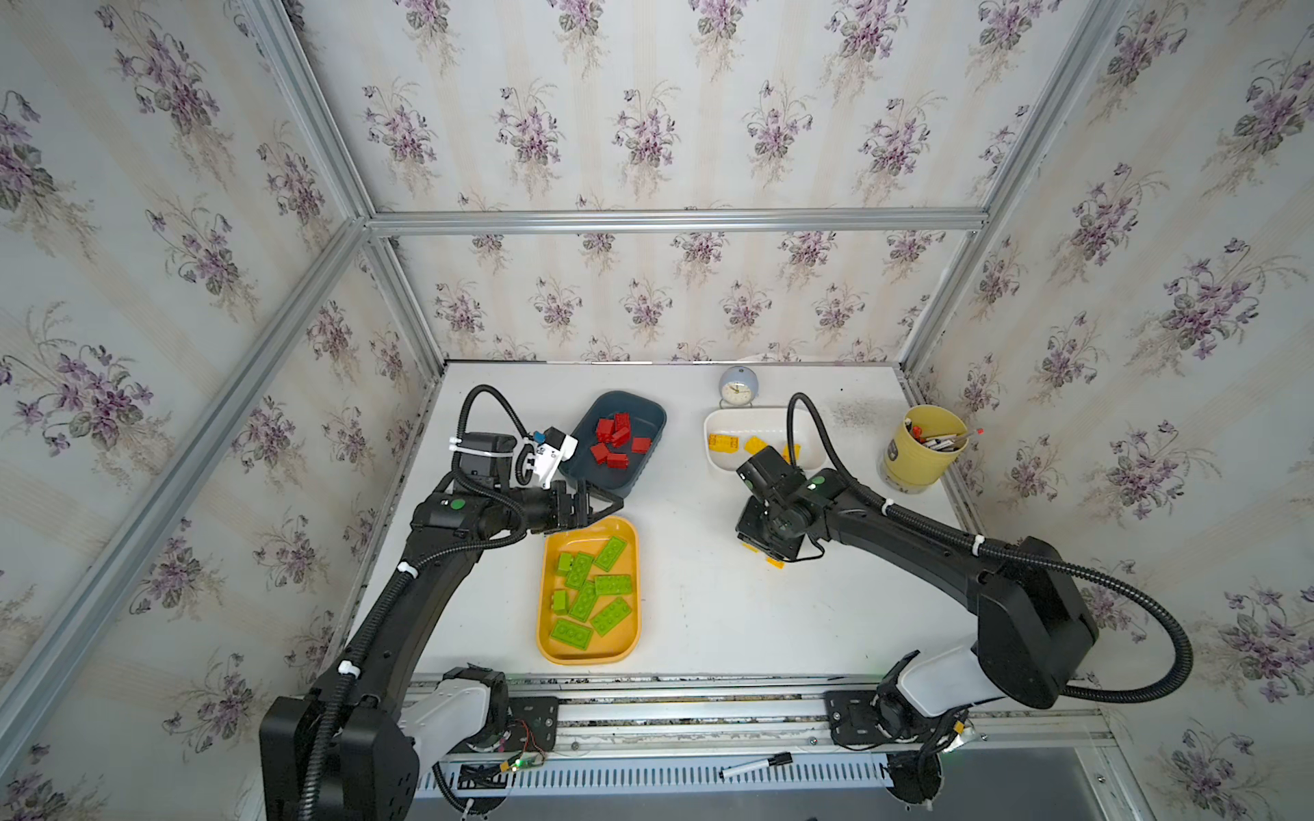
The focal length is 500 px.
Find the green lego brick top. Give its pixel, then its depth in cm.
(604, 585), 85.8 cm
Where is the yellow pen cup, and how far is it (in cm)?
(927, 439), 98.7 cm
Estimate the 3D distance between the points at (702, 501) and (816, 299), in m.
0.557
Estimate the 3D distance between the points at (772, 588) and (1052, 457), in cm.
53.6
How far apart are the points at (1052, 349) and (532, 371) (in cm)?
107.9
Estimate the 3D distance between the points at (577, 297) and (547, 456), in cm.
56.7
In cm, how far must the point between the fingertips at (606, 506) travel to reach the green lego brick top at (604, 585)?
18.8
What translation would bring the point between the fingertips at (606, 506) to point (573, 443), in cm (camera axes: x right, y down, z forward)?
-4.6, -9.6, -2.0
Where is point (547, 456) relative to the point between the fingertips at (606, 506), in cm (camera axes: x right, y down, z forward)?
-7.9, -7.8, -3.7
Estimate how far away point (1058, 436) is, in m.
0.863
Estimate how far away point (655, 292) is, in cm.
116.2
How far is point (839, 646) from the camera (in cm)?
82.4
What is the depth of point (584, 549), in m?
0.922
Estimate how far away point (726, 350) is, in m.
1.263
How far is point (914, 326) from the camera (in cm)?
122.0
